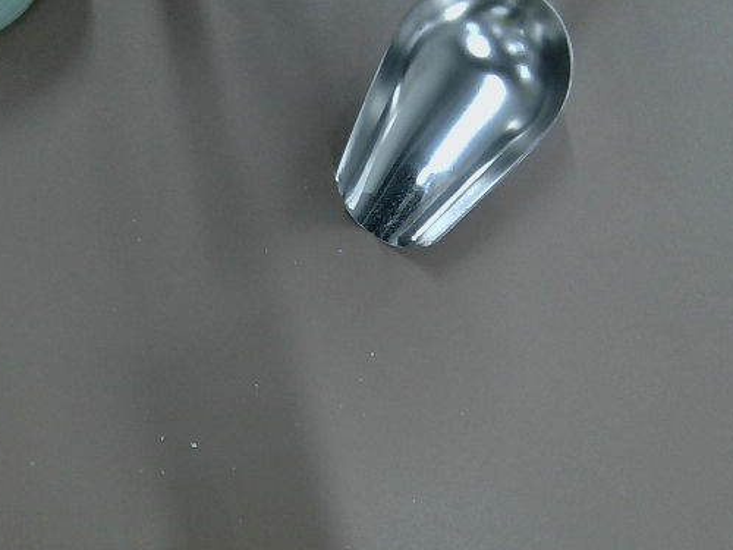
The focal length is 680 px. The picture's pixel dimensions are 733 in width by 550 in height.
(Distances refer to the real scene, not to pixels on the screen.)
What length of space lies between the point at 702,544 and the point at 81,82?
45.0 cm

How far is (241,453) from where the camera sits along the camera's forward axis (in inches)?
15.39

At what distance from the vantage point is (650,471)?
1.252 feet

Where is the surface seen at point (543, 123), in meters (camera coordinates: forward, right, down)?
(0.369, 0.093, -0.080)

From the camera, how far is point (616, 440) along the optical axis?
384mm

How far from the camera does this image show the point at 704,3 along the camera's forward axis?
401 mm

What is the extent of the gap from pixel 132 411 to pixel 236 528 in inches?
3.65

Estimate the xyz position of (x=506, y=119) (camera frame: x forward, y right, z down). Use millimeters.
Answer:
(375, 76, -84)

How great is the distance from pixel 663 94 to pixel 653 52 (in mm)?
25

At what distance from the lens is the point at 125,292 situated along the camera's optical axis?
0.401m

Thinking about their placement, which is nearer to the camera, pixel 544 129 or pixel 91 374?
pixel 544 129

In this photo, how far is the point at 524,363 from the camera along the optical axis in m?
0.389

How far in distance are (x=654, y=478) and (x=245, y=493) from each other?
231 mm

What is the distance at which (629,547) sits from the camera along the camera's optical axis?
379mm

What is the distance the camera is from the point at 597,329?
389 millimetres

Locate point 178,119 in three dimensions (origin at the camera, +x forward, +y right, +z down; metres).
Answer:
(0.408, -0.114, -0.094)

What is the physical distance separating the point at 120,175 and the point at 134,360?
0.368ft

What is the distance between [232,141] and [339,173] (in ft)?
0.235

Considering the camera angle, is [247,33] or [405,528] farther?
[247,33]

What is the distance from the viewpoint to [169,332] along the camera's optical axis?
39.8 centimetres
